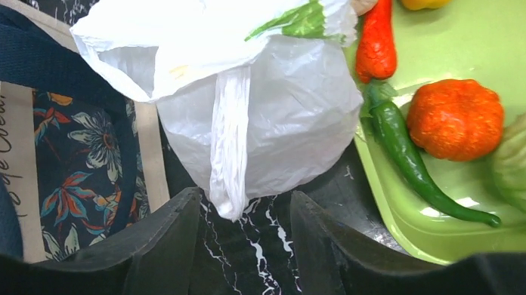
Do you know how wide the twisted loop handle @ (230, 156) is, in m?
Maybe 0.021 m.
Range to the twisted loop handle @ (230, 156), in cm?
Looks like 18.1 cm.
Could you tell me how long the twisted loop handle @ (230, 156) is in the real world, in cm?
Approximately 8.6 cm.
